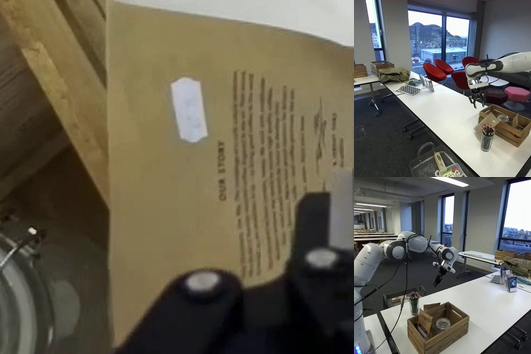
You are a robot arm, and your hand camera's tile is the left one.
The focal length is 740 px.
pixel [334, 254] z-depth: 4.9 inches
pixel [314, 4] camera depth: 16.9 inches
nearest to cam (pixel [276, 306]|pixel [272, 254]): pixel [276, 306]
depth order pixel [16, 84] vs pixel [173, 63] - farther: pixel [16, 84]
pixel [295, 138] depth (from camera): 12.2 inches
